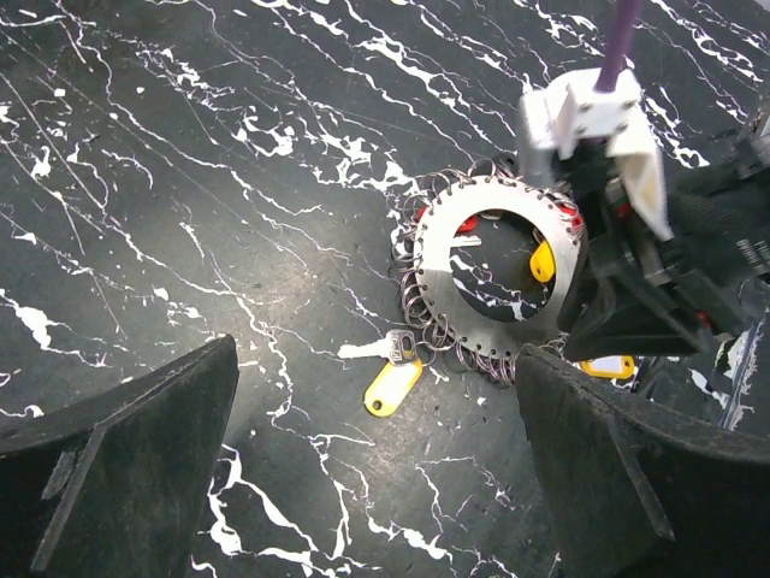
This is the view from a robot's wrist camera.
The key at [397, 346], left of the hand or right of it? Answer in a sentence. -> To bring the tool in line with the key at [397, 346], nudge it right.
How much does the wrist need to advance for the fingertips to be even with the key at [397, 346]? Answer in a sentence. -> Looking down the gripper's axis, the fingertips are behind the key at [397, 346] by 9.4 centimeters.
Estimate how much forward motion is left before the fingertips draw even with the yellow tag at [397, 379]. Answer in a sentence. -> For the fingertips to be even with the yellow tag at [397, 379], the arm must advance 7.4 centimeters.
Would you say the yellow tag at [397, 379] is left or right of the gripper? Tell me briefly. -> The yellow tag at [397, 379] lies to the gripper's right.
